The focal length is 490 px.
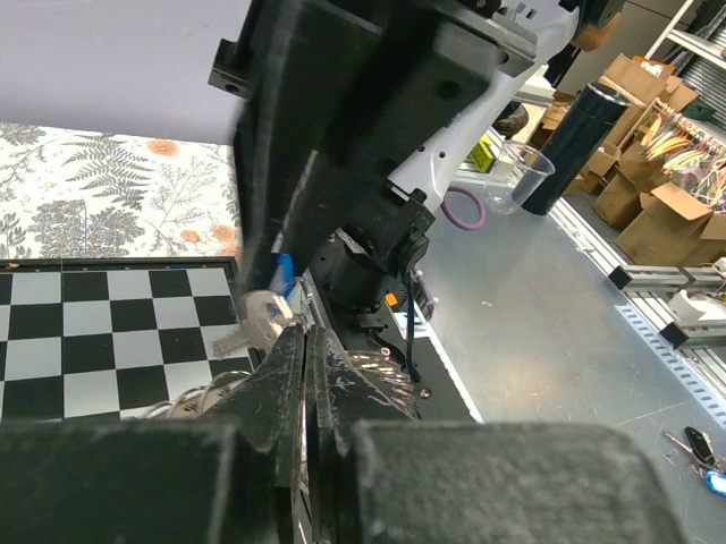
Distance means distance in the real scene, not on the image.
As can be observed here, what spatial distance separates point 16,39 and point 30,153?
0.423 feet

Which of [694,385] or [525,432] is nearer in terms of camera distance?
[525,432]

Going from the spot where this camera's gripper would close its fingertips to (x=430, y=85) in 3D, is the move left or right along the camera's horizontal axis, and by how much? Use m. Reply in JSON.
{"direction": "right", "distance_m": 0.034}

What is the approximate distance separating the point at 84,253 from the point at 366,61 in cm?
41.5

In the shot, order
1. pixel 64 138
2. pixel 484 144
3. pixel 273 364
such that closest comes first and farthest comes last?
pixel 273 364 → pixel 64 138 → pixel 484 144

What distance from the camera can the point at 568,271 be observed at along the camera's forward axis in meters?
0.756

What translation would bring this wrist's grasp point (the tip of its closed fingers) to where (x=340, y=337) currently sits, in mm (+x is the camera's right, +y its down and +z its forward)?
(-7, 44, 330)

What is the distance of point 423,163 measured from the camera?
417 millimetres

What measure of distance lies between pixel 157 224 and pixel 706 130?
3.832 metres

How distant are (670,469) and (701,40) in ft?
13.319

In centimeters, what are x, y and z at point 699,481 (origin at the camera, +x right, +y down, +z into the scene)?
(34.5, 21.7, 53.0)

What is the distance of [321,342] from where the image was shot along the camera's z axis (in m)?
0.123

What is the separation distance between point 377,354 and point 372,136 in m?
0.346

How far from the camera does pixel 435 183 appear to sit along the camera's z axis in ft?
1.388

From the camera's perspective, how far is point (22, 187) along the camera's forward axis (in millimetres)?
475

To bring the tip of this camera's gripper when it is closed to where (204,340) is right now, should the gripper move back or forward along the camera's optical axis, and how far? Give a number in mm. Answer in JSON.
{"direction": "forward", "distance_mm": 254}

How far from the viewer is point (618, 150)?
3365 millimetres

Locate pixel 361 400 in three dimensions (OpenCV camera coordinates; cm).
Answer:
(-0.1, 2.3, 8.7)

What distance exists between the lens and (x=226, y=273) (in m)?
0.468

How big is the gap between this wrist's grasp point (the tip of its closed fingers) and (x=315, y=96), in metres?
0.071

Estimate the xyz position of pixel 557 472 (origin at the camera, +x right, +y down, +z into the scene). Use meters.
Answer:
(0.012, 0.013, 0.032)

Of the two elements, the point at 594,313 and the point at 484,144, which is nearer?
the point at 594,313

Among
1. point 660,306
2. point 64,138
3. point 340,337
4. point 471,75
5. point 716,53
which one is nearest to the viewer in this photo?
point 471,75

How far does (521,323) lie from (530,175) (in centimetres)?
27.8

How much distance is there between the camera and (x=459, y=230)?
2.383 feet

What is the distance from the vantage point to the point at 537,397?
53.1 centimetres

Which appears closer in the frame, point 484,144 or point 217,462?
point 217,462
